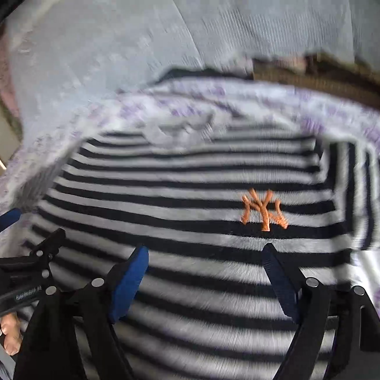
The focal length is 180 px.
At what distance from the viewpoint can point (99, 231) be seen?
19.1cm

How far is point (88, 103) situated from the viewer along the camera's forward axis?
0.58 meters

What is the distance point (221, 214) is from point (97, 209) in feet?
0.52

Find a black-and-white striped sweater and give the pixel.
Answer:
(193, 204)

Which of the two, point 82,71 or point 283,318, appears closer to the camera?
point 283,318

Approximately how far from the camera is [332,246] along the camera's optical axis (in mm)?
117

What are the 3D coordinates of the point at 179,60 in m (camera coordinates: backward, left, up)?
(-0.457, 0.044, 0.409)

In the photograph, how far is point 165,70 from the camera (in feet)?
1.61

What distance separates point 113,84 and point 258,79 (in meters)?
0.51

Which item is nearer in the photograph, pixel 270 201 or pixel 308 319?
pixel 308 319

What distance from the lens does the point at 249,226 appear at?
156 mm

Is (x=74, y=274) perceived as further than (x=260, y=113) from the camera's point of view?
No

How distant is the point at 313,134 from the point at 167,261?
0.827 ft

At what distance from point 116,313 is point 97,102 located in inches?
24.66

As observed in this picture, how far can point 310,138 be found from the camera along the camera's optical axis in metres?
0.20

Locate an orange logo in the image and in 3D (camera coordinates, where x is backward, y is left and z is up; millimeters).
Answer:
(263, 209), at (-165, -72, -19)

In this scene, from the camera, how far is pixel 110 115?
40.0 centimetres

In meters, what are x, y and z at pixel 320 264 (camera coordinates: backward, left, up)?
(-0.112, -0.109, -0.063)

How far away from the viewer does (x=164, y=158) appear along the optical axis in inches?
10.00
